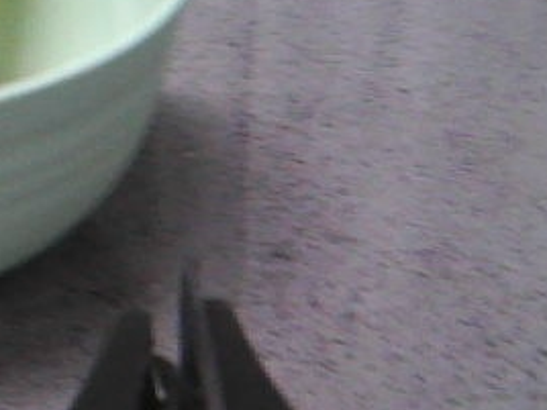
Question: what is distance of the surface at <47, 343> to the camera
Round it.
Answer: 0.30 m

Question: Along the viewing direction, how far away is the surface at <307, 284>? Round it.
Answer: 0.34 m

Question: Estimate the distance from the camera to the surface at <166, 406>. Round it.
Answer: 0.10 m

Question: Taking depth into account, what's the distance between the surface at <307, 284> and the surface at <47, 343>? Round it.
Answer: 0.09 m

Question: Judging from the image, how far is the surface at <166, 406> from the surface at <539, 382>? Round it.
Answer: 0.23 m

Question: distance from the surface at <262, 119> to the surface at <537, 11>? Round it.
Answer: 0.19 m

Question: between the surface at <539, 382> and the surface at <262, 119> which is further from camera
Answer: The surface at <262, 119>

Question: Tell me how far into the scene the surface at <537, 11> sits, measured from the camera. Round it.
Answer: 0.53 m

